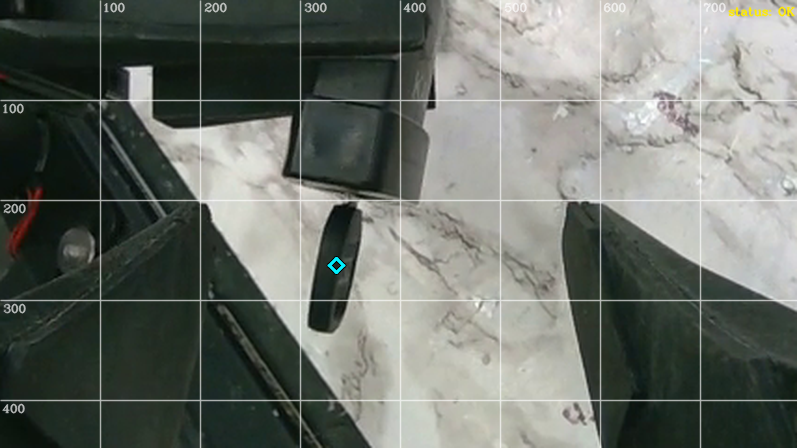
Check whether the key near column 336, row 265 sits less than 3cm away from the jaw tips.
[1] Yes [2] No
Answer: 1
